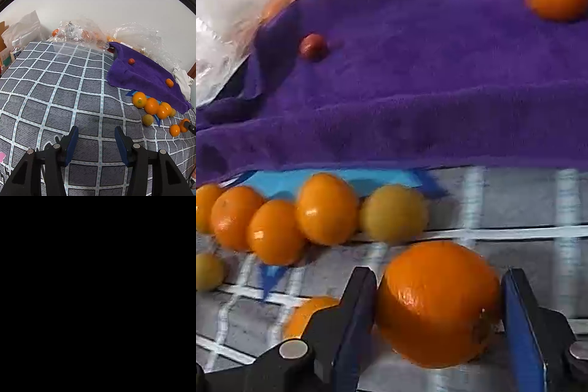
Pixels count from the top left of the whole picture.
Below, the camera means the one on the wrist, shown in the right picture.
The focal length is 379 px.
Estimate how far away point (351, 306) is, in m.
0.095
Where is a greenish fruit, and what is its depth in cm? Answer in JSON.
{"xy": [395, 213], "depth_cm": 15.6}
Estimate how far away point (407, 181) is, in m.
0.188
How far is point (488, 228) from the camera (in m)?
0.157
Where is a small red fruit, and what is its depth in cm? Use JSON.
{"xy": [312, 47], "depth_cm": 29.4}
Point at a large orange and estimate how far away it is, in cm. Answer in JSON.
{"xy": [437, 302], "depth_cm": 10.0}
